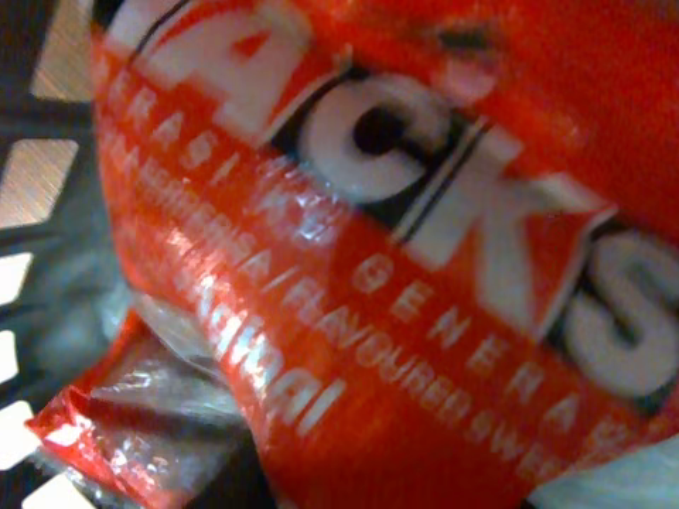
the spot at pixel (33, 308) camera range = 133 mm
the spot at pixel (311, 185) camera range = 63 mm
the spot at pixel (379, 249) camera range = 61 mm
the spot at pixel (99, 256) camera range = 132 mm
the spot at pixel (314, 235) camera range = 63 mm
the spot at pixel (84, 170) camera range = 113 mm
